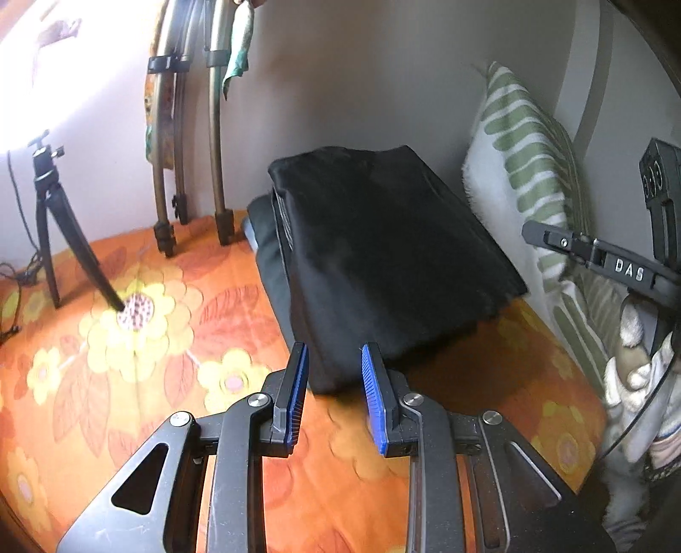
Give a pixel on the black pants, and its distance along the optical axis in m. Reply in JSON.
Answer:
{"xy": [383, 255], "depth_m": 0.179}

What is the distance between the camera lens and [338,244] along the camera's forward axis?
17.7 cm

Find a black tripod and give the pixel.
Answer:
(47, 174)

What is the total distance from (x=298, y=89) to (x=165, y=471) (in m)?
0.431

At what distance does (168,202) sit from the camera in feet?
1.090

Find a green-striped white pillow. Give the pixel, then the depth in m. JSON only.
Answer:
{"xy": [523, 169], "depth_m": 0.404}

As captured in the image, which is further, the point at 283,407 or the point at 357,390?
the point at 357,390

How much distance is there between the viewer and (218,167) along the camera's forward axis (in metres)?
0.269

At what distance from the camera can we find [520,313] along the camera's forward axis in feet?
1.202

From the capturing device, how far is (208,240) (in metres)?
0.340

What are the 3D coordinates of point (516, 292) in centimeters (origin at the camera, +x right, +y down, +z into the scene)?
(14.1, 0.9, 16.9)

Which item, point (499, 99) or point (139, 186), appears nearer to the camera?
point (139, 186)

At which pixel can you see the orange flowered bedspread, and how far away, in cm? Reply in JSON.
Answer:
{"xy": [141, 357], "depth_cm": 20.0}

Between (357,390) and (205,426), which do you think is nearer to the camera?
(205,426)

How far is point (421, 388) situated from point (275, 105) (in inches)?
16.37

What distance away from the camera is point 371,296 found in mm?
151

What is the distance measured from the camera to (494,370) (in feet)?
0.888

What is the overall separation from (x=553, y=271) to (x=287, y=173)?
50.0cm

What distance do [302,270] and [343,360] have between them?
0.202 ft

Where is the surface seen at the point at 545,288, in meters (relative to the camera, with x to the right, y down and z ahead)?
(0.423, 0.014, 0.403)

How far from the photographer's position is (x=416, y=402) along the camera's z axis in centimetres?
7.8
